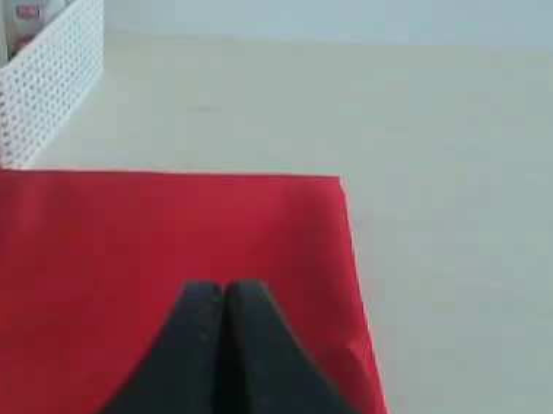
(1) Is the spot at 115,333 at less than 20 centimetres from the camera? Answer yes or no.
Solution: no
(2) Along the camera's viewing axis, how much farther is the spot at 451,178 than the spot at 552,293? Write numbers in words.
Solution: eight centimetres
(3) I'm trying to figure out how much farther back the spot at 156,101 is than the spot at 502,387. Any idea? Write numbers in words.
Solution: twenty centimetres
